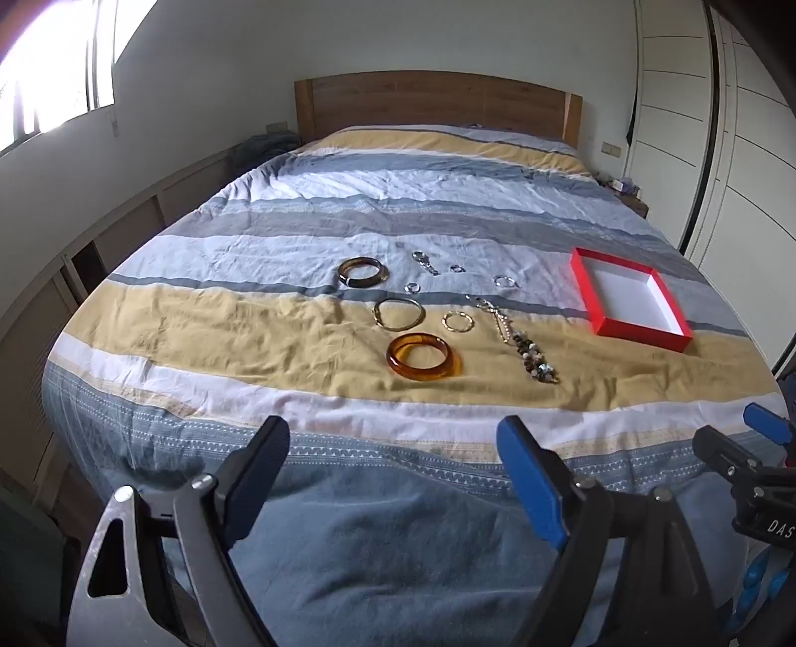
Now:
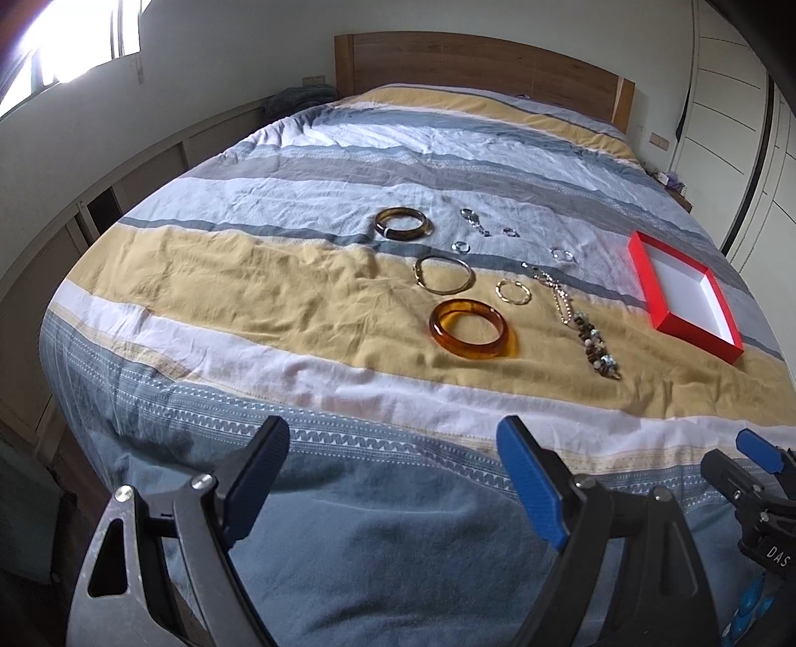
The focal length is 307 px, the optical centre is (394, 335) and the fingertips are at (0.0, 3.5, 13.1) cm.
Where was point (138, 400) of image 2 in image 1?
[153, 436]
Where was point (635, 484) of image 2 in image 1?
[578, 468]
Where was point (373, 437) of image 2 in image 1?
[345, 448]
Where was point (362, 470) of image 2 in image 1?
[338, 473]
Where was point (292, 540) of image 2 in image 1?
[287, 533]
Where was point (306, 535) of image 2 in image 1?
[298, 529]
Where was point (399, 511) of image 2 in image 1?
[367, 503]
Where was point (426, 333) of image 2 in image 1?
[385, 364]
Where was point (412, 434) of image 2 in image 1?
[375, 444]
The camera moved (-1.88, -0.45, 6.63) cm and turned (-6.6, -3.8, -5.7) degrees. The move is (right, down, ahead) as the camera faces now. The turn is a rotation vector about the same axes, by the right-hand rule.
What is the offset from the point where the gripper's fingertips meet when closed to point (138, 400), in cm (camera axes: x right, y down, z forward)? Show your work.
Same point in image 1: (153, 436)
Lens distortion: too large to triangulate
Depth ≈ 20.8 cm
Right of the camera ≈ -24.1 cm
Down from the camera ≈ 6.2 cm
Offset = (right, down, depth) − fingertips = (-24.1, 6.2, 20.8) − (0.0, 3.5, 13.1) = (-24.1, 2.7, 7.7) cm
Would the fingertips close on that exact spot? no
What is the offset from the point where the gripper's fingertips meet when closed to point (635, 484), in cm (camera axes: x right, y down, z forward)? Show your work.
Same point in image 1: (578, 468)
Lens distortion: too large to triangulate
Depth ≈ 17.2 cm
Right of the camera ≈ 20.1 cm
Down from the camera ≈ 12.4 cm
Offset = (right, down, depth) − fingertips = (20.1, 12.4, 17.2) − (0.0, 3.5, 13.1) = (20.1, 8.9, 4.1) cm
Would the fingertips close on that exact spot? no
